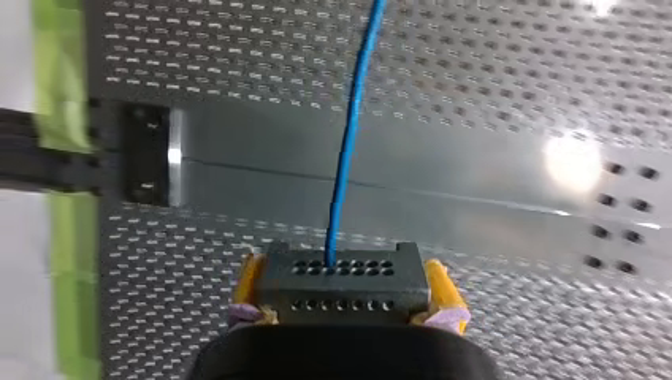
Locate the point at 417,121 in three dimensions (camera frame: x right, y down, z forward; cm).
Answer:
(7.5, -7.7, 44.7)

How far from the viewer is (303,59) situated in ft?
1.460

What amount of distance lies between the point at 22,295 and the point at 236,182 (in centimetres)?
28.0

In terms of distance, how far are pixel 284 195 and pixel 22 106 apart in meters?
0.276

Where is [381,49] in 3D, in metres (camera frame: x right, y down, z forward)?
(0.039, -0.140, 0.437)

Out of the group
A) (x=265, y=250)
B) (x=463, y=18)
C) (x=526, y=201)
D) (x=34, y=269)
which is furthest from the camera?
(x=34, y=269)

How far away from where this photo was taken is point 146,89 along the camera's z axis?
46.2 cm

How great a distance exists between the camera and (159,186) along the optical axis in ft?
1.569

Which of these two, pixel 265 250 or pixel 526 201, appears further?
pixel 265 250

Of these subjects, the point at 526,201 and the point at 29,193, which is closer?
the point at 526,201

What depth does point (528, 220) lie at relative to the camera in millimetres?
455

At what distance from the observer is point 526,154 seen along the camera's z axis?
444 millimetres

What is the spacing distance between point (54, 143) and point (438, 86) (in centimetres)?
38.3

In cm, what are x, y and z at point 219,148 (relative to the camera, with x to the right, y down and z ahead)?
(-11.6, -5.4, 46.9)

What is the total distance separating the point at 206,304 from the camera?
1.659 feet

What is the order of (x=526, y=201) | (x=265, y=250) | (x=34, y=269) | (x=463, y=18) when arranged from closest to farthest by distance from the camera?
(x=463, y=18), (x=526, y=201), (x=265, y=250), (x=34, y=269)

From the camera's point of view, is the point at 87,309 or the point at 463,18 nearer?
the point at 463,18

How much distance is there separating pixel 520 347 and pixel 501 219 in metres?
0.134

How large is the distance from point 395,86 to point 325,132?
0.078 metres

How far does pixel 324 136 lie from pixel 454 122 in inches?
4.82

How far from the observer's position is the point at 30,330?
1.758 feet

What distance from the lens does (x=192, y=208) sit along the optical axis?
485 millimetres

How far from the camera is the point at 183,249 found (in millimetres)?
495
